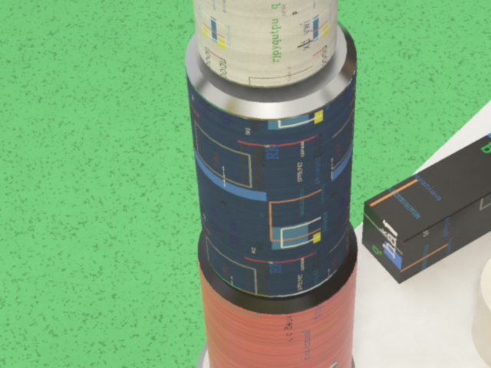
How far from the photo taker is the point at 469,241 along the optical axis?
730 millimetres

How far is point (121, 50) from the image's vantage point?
1.902 meters

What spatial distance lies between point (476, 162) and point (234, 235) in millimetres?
259

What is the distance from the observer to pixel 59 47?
6.272 ft

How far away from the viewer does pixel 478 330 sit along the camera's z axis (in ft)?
2.205

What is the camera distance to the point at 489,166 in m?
0.717

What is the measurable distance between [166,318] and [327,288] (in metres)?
1.051

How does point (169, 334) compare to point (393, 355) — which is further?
point (169, 334)

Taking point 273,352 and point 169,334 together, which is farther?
point 169,334

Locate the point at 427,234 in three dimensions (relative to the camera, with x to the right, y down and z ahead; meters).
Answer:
(0.104, 0.029, 0.694)

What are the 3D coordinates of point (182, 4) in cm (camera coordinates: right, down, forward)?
(-10.1, -29.0, 196.6)

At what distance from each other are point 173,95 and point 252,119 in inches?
54.99

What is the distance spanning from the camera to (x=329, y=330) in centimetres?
56.0

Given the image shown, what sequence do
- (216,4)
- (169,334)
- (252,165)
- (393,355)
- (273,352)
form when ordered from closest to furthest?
(216,4) < (252,165) < (273,352) < (393,355) < (169,334)

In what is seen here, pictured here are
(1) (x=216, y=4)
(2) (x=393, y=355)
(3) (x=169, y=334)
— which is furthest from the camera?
(3) (x=169, y=334)

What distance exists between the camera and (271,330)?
21.51 inches

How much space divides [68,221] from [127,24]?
0.405 metres

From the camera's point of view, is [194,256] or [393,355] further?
[194,256]

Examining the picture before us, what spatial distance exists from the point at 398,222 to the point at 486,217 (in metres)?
0.063

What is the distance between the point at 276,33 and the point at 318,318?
0.169 meters

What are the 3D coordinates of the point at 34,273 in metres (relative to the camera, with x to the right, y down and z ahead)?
(-0.282, 0.120, 1.628)

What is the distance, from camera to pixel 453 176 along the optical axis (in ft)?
2.339

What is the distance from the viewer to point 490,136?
0.733 m
